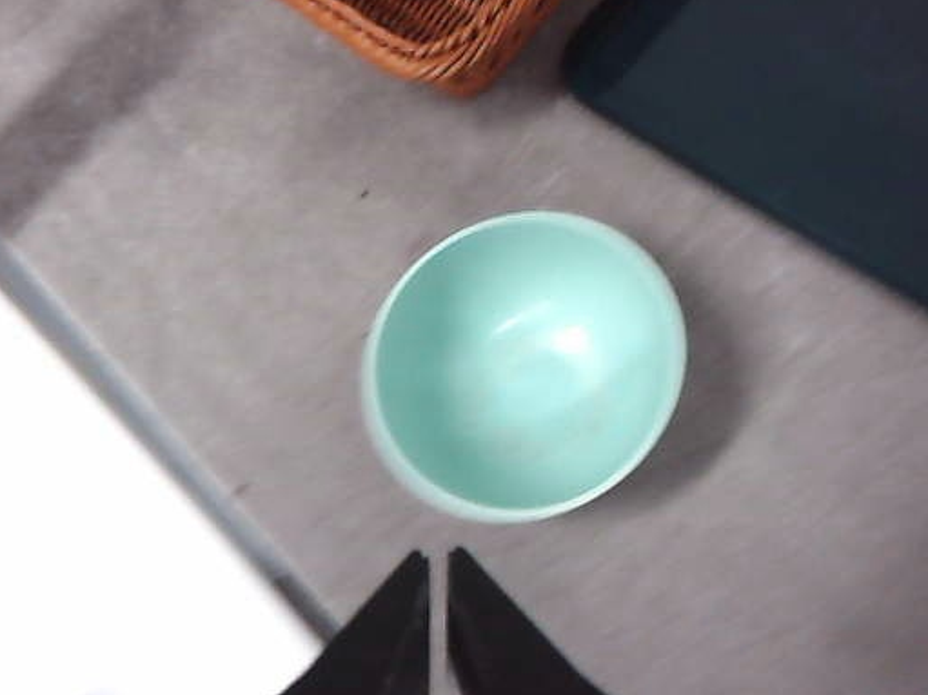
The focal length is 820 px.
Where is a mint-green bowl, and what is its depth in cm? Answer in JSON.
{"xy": [525, 354], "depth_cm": 36.5}
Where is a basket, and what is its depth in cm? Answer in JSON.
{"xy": [416, 46], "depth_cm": 35.9}
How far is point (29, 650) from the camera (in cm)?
38.9
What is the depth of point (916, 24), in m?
0.360
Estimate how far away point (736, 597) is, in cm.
31.4
